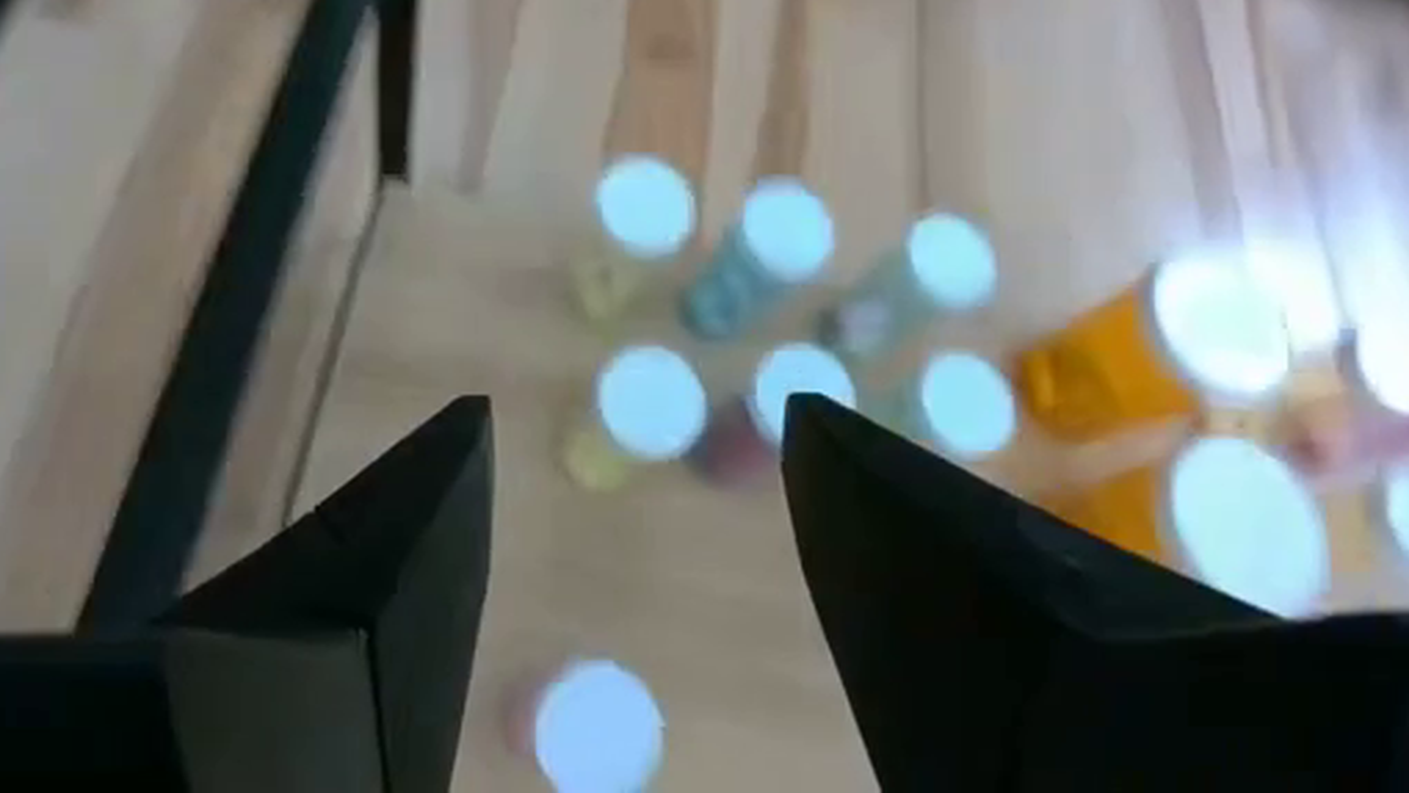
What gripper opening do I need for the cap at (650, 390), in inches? It measures about 1.1in.
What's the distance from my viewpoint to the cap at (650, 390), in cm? Around 21.1cm.
